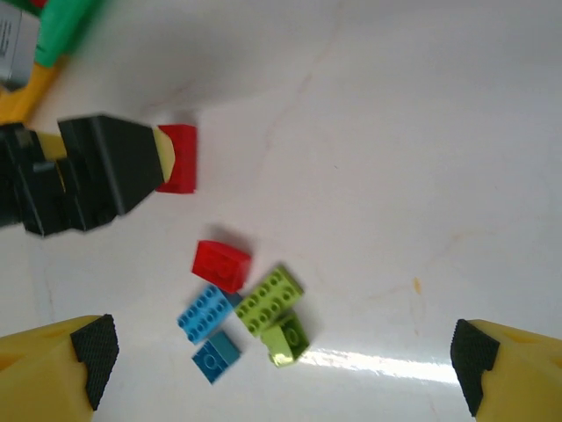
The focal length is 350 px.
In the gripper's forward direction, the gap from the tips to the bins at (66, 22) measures 33.5 cm.
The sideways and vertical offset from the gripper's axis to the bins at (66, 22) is 22.7 cm left and 8.8 cm up.
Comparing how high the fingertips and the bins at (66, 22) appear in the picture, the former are lower.
